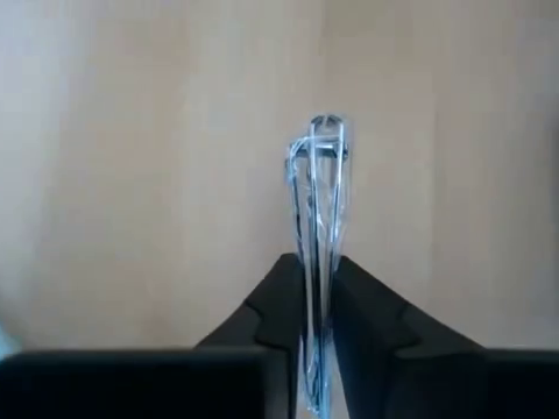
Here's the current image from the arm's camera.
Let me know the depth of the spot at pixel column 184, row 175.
13.5 cm.
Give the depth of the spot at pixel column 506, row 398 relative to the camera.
3.6 cm.
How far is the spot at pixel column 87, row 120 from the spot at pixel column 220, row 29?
6.1 cm.
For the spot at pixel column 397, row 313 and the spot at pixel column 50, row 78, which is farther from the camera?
The spot at pixel column 50, row 78.
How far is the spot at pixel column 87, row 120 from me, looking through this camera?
13.7 cm.
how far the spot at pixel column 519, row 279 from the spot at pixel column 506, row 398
11.4 cm.
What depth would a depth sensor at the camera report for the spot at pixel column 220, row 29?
14.6 cm.
